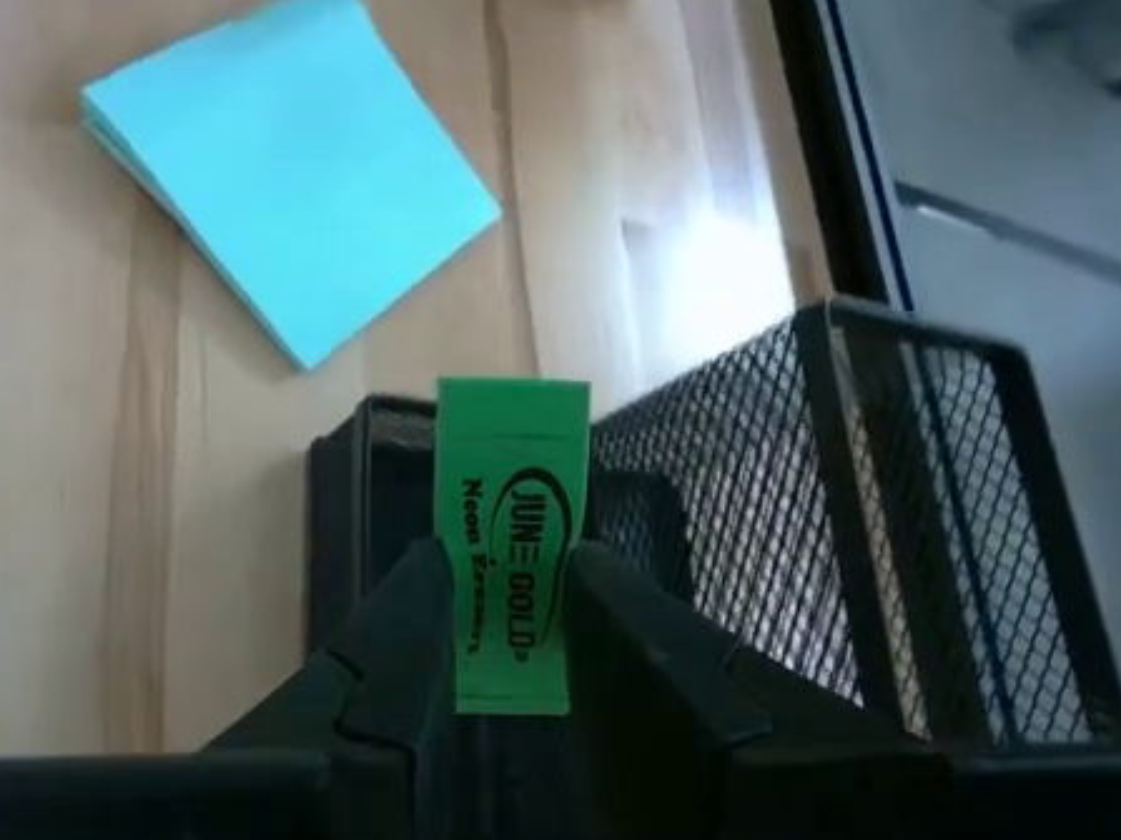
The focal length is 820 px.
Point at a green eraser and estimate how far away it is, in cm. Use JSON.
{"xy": [512, 547], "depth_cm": 10.3}
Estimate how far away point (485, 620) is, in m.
0.105
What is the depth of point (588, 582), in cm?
9.3
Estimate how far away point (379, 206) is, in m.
0.206
